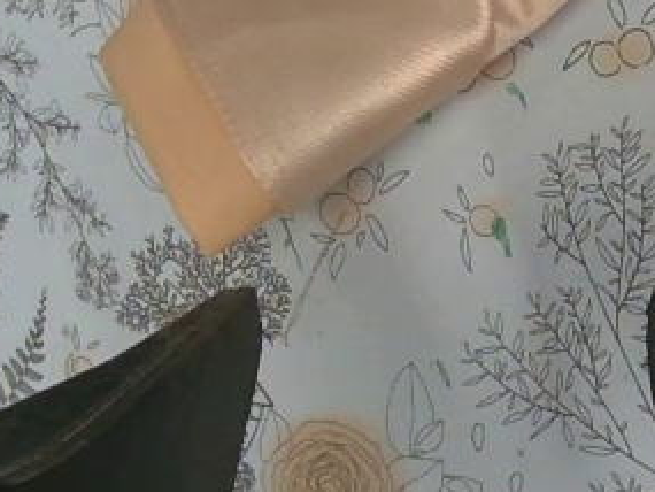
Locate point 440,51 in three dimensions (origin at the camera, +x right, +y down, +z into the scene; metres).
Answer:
(0.027, -0.046, 0.210)

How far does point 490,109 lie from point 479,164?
15 millimetres

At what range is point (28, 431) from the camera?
9.2 centimetres

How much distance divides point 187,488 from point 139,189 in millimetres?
178

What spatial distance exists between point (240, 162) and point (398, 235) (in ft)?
0.17

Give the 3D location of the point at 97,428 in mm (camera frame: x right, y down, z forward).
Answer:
(-22, 18, 92)

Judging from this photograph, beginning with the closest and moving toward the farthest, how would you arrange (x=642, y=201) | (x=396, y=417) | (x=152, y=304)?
(x=642, y=201) < (x=396, y=417) < (x=152, y=304)

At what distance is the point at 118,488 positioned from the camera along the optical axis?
0.10 meters

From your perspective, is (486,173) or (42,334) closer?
(486,173)

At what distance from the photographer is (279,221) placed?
263 mm

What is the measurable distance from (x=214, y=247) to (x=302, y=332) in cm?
5.0

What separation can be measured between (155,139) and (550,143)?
99 millimetres

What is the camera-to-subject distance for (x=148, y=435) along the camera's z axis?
0.337 ft

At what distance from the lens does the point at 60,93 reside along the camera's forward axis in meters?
0.29

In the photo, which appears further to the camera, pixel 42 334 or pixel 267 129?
pixel 42 334

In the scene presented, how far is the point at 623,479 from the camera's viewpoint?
22.3 centimetres

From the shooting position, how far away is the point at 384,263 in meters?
0.25

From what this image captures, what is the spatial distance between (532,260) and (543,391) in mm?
34

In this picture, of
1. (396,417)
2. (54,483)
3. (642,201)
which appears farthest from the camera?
(396,417)

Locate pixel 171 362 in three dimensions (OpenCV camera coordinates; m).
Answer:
(-0.018, 0.014, 0.112)

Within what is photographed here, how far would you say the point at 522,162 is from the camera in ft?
0.75

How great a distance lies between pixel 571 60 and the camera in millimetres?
221

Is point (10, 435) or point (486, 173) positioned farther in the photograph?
point (486, 173)
